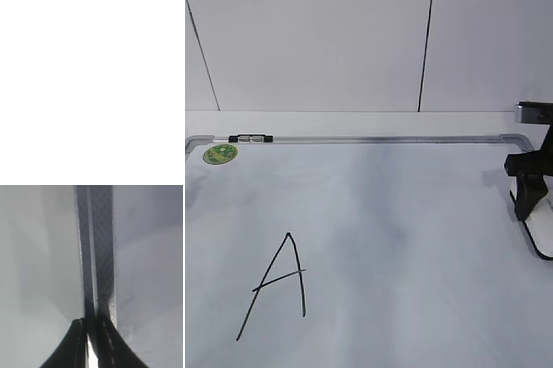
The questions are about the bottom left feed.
Question: Give the two-axis move, ignoring depth, that centers the gripper on the frame strip at (x=99, y=241). Answer in inches.
Answer: right 0.1 inches, then up 2.0 inches

Question: How far forward of the tool tip is the frame strip at (x=99, y=241), along the tool axis (inches)?
Answer: 0.5 inches

